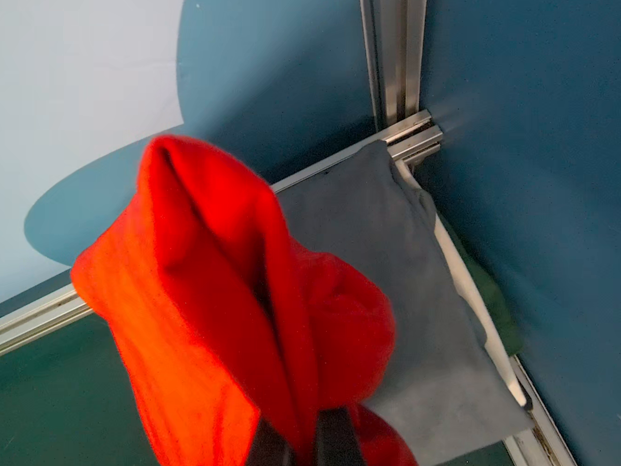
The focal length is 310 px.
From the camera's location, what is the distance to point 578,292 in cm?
21.0

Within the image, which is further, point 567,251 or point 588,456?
point 588,456

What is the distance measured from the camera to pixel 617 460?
0.248 meters

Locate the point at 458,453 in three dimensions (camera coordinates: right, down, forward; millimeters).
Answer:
(96, 134, 227)

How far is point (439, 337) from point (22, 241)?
390 mm

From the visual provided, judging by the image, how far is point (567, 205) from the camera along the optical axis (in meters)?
0.187

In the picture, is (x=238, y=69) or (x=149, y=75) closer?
(x=149, y=75)

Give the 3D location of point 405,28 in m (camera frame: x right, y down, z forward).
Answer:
(0.072, -0.148, 0.234)

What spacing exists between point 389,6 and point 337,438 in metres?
0.246

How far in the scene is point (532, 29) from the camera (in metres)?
0.153

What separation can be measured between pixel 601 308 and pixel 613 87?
0.415ft

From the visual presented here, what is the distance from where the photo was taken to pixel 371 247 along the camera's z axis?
25.1cm

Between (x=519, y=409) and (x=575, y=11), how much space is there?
0.688 feet

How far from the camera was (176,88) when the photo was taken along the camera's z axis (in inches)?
8.51

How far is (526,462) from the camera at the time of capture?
0.940 ft

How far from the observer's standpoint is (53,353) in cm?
42.2

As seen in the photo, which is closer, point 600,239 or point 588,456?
point 600,239

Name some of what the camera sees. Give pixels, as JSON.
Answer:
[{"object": "red t-shirt", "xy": [217, 298]}]
